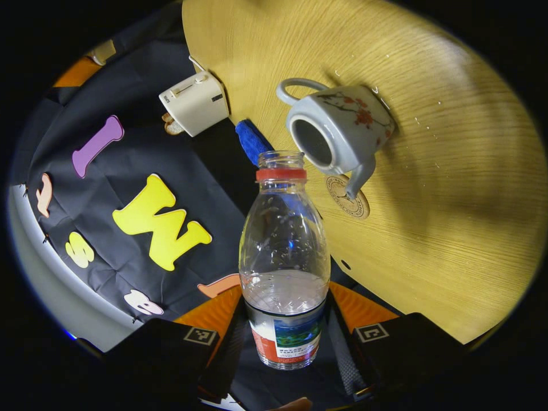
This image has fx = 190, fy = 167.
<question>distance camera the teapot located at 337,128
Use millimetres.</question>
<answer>100</answer>
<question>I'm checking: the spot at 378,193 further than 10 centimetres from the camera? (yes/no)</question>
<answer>yes</answer>
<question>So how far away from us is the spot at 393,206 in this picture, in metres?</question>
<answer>0.206</answer>
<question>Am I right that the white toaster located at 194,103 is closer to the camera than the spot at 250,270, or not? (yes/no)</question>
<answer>no</answer>
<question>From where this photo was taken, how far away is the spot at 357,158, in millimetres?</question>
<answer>108</answer>
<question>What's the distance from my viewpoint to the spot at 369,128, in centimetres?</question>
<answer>10.5</answer>
